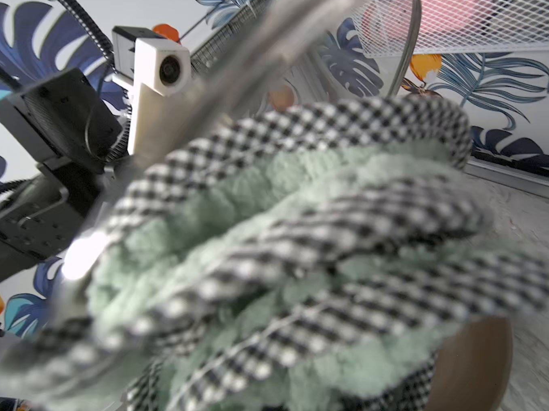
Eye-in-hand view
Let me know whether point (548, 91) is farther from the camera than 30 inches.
No.

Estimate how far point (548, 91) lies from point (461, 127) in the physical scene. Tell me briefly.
Estimated: 18.9 inches.

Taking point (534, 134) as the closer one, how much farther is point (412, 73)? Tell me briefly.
Around 4.0 inches, I think.

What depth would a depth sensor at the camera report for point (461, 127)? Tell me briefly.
Close to 3.0 inches.

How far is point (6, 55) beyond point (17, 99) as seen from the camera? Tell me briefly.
About 11.6 inches further away.

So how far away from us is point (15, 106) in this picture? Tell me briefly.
Its depth is about 10.1 inches.

